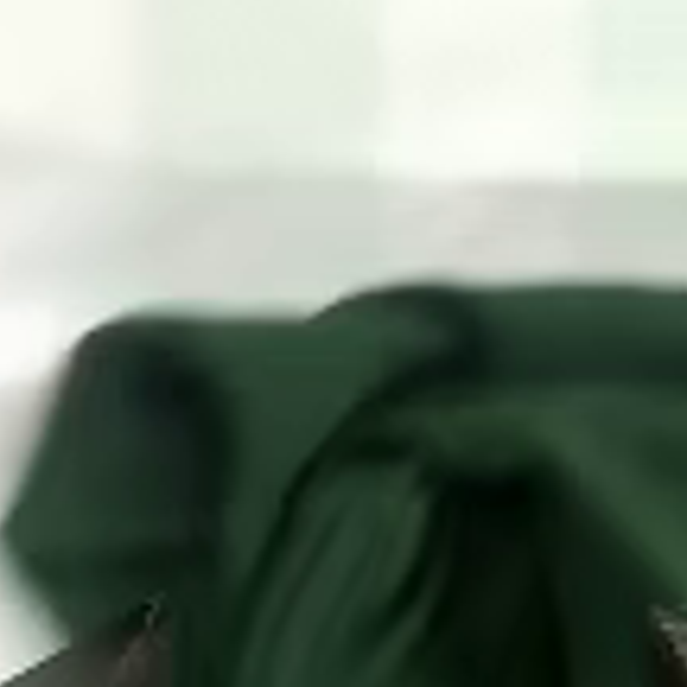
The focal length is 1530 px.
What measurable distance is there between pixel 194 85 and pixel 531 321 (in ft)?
0.223

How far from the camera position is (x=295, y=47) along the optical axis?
22.9 centimetres

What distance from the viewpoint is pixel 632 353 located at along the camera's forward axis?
0.858 ft

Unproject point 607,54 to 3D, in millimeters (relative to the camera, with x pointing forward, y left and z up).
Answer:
(258, -44, 49)

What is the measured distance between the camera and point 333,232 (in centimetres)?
23.6

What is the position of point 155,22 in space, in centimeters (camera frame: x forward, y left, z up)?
(21.8, 2.6, 4.5)

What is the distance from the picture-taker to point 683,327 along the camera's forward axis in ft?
0.869

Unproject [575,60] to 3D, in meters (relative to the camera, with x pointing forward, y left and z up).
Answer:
(0.255, -0.039, 0.047)

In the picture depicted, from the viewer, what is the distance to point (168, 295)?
0.736 feet

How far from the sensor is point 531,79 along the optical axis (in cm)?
25.1

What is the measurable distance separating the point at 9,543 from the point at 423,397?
69mm

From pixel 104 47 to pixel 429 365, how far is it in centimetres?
7.0

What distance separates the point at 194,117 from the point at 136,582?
6.8cm

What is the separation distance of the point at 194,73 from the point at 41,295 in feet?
0.127

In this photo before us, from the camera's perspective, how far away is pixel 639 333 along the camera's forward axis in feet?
0.856

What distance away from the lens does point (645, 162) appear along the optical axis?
26.5 centimetres

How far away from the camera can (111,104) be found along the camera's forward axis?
0.708 feet

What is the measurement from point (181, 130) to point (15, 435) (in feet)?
0.161
